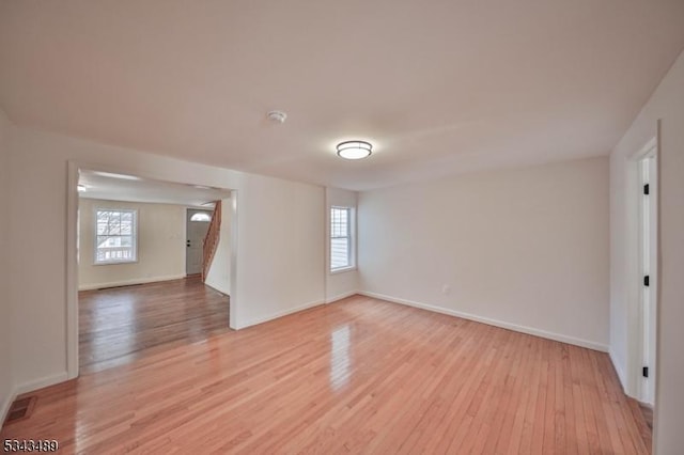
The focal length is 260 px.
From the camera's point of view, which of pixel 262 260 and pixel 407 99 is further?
pixel 262 260

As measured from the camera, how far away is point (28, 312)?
2.30 meters

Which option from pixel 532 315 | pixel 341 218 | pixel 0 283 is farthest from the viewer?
pixel 341 218

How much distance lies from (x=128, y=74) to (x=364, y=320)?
12.8 feet

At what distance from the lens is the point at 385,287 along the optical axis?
532cm

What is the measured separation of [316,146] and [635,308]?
10.4 feet

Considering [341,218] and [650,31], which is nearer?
[650,31]

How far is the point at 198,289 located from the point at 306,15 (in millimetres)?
6671

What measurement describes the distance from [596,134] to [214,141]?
363cm

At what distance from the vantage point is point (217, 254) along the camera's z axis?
21.5 feet

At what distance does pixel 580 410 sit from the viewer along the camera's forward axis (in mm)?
2066

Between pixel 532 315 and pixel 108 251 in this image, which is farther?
pixel 108 251

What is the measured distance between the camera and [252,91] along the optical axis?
1.63m

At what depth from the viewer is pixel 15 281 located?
7.36ft

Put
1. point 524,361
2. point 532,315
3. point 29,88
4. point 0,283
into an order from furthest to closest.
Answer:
point 532,315
point 524,361
point 0,283
point 29,88

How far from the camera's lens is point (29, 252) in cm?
230

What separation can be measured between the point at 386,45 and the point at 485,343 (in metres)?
3.53

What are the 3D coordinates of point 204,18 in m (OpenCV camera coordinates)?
(-0.57, -0.87, 1.07)

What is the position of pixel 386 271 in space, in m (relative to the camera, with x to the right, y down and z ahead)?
(0.91, 0.91, 5.29)

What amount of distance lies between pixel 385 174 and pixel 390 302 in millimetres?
2562

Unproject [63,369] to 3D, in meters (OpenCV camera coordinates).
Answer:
(-2.65, 1.35, 2.46)

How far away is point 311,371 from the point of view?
2658 mm

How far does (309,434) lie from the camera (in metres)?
1.83
